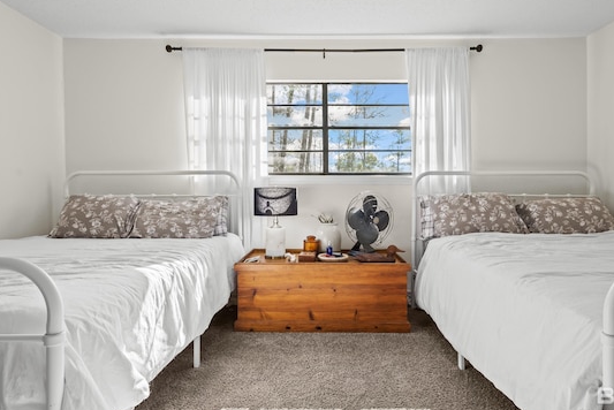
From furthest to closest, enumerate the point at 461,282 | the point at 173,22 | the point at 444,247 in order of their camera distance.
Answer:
the point at 173,22 > the point at 444,247 > the point at 461,282

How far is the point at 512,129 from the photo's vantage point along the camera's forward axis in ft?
12.3

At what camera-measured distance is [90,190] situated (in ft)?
12.4

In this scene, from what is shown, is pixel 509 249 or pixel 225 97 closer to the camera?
pixel 509 249

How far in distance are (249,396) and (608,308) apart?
1.54 m

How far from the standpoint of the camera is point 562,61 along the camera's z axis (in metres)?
3.75

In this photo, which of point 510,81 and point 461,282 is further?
point 510,81

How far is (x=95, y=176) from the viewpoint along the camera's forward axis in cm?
379

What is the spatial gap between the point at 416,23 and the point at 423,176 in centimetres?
112

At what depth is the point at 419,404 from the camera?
6.74 ft

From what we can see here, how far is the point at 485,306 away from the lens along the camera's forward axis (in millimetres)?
1989

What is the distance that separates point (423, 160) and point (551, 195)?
1.03 meters

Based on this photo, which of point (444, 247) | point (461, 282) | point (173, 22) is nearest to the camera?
point (461, 282)

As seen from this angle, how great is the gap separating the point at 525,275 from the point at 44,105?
11.2 feet

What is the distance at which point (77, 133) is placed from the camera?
3.77 m

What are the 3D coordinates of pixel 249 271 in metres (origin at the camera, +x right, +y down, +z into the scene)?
(-0.37, 0.42, 3.05)

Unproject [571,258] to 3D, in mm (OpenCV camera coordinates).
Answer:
(1187, 239, 2149)

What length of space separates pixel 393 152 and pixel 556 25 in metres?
1.51

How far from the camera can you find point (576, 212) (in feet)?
10.6

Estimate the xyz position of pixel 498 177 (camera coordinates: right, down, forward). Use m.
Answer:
(1.51, -0.22, 3.78)

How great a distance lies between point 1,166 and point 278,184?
6.17ft

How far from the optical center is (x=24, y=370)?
46.0 inches

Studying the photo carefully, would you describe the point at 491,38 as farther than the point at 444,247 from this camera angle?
Yes
